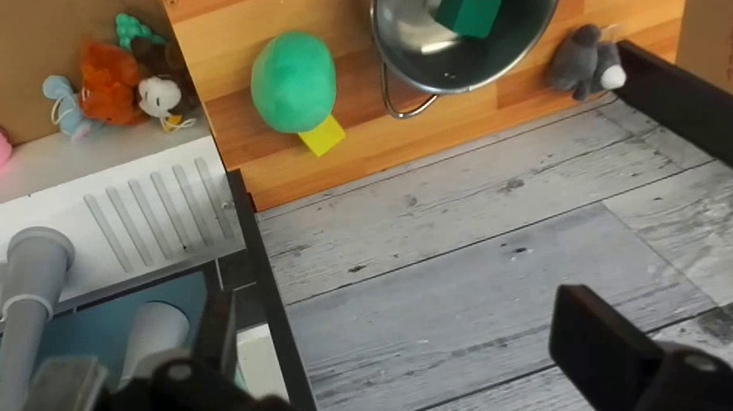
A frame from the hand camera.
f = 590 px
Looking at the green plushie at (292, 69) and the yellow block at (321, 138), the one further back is the yellow block.
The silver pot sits 42.2 cm from the camera.
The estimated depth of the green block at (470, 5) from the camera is 39.3 cm.
